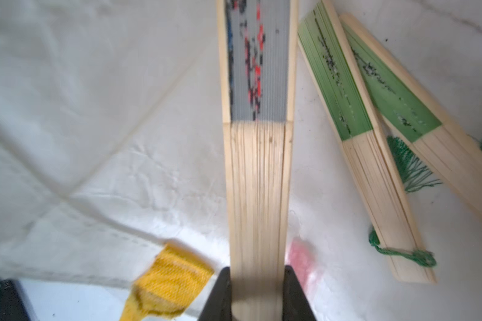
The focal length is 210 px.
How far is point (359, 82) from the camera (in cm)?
14.0
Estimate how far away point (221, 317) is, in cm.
6.6
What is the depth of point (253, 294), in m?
0.080
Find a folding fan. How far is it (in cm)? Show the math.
Pixel: (257, 168)
Opposite edges: (225, 158), (290, 158)
Size in pixels = 290 - 225 = 65 px
Actual size: about 2.2 cm
Distance from the camera = focal length * actual size / size in pixels = 210 * 2.2 / 65 = 7.1 cm
